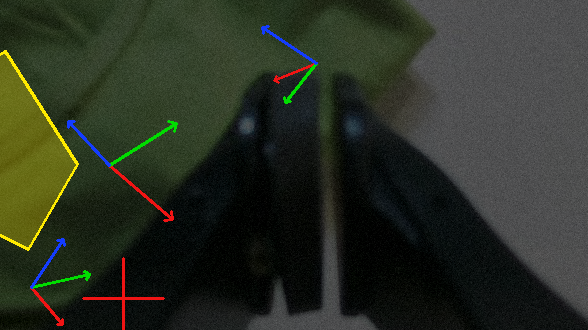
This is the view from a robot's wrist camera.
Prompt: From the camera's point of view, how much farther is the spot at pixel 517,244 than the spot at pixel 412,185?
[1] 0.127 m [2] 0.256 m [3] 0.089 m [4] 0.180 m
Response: 3

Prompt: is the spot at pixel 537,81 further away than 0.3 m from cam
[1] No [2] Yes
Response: 1

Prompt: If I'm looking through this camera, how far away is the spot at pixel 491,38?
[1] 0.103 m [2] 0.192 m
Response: 2

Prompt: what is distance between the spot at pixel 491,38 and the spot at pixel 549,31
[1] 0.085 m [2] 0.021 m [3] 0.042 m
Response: 2

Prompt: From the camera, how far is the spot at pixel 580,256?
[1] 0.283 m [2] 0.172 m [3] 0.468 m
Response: 2

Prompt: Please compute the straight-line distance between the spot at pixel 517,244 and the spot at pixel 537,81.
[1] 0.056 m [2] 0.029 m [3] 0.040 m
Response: 1

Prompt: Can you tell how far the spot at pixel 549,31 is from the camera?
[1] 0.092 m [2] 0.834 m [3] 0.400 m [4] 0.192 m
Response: 4

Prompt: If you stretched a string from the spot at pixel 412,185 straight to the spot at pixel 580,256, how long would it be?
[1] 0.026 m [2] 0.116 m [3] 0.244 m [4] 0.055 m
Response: 2

